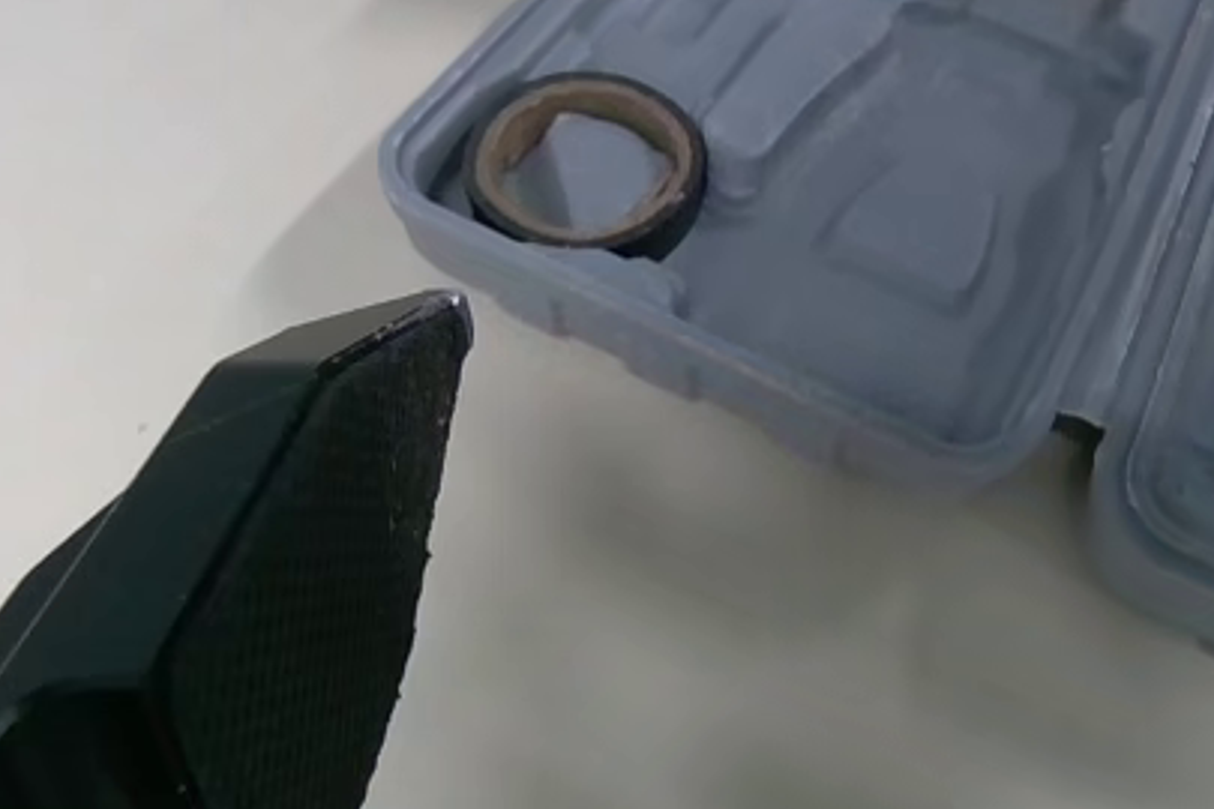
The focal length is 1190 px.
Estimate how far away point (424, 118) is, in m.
0.206
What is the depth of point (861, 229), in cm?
21.6
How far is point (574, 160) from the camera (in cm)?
21.5
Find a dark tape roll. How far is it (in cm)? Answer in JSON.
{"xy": [630, 106], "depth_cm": 21.9}
